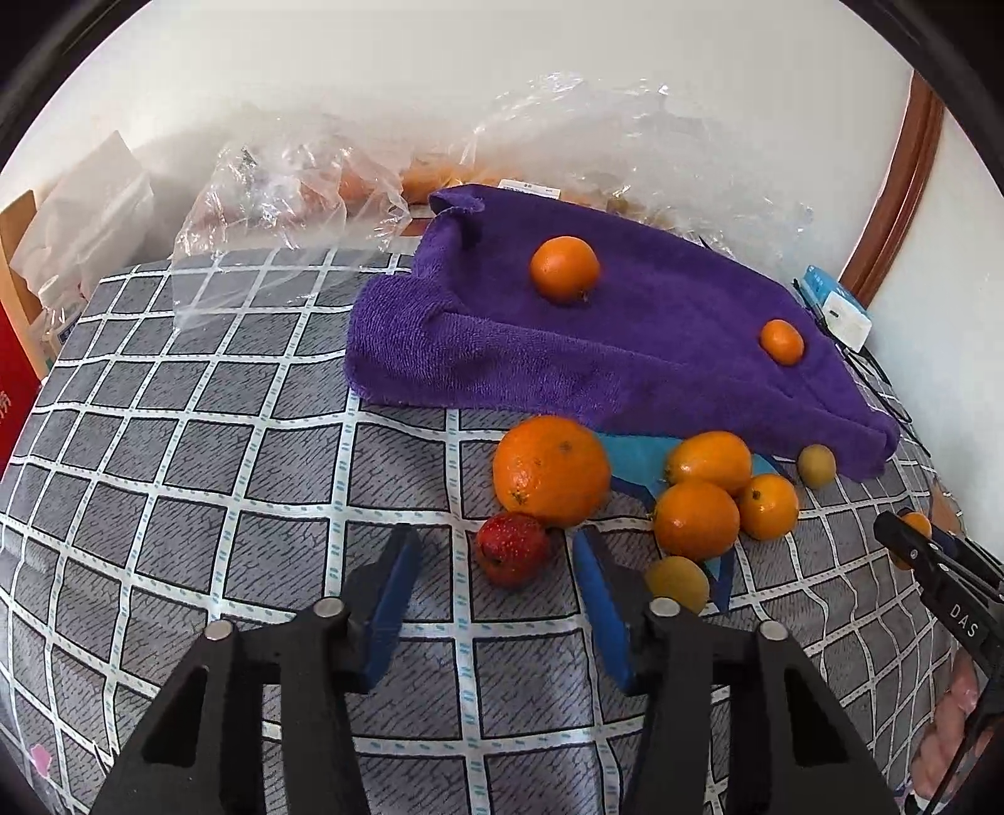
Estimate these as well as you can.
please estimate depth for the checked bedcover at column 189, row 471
Approximately 119 millimeters
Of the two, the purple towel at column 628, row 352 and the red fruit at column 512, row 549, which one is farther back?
The purple towel
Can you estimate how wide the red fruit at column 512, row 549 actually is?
Approximately 24 millimeters
